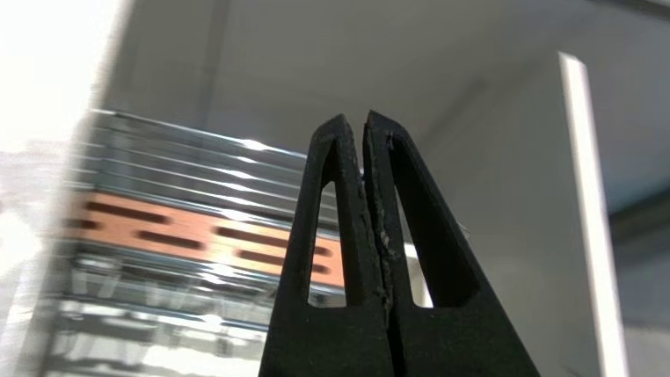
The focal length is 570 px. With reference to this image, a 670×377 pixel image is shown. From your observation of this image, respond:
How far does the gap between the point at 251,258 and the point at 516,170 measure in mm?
250

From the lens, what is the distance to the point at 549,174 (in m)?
0.433

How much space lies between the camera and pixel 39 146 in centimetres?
24.3

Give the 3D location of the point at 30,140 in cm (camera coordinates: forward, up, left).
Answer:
(24.2, 2.1, 13.3)

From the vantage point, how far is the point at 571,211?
1.293ft

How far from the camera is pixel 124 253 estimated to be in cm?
52.3

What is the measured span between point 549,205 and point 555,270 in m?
0.048

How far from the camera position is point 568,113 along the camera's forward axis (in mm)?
416

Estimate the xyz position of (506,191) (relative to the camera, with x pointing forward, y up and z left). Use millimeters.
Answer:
(500, -2, -145)

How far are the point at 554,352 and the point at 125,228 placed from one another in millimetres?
365

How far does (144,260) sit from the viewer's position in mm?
540

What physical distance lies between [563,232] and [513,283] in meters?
0.071

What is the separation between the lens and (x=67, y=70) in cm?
25.8

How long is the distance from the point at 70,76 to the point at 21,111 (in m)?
0.027

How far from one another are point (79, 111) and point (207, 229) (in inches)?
11.27

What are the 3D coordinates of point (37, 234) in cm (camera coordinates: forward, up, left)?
(23.0, -1.9, 12.2)

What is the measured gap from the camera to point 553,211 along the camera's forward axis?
419mm

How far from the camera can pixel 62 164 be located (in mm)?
243
